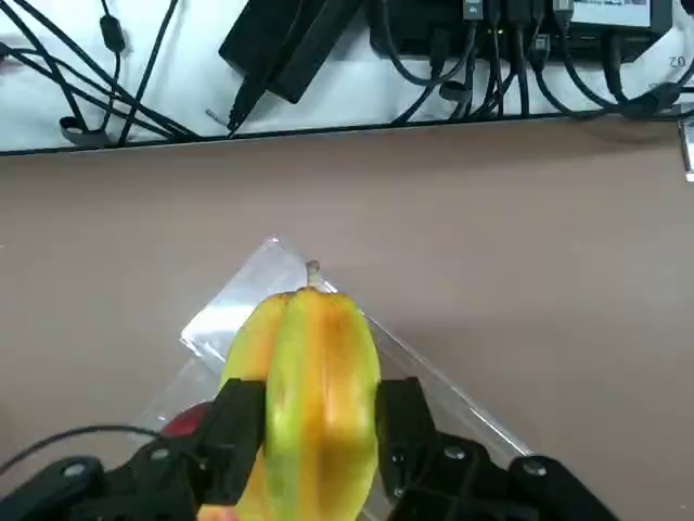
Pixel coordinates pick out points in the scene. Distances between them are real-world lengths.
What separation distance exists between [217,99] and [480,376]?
0.345 metres

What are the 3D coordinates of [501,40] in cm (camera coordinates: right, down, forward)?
(13.1, -19.4, 36.0)

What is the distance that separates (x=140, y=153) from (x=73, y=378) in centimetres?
20.4

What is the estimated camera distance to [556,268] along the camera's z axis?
372 millimetres

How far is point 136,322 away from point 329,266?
6.84 inches

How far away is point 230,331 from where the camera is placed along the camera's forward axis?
0.213 m

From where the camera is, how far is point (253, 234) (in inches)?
14.59

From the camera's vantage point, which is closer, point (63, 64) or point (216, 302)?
point (216, 302)

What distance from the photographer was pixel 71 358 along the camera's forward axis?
356mm

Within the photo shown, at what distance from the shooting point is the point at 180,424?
0.691ft

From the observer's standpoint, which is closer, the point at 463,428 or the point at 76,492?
the point at 76,492

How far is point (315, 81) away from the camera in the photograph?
39.1cm

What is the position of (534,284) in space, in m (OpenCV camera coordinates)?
(0.163, 0.018, 0.370)

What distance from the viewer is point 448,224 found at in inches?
14.78

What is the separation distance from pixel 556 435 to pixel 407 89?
335 mm

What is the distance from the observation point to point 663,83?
1.237 ft

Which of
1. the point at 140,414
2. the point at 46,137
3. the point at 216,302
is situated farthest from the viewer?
the point at 46,137
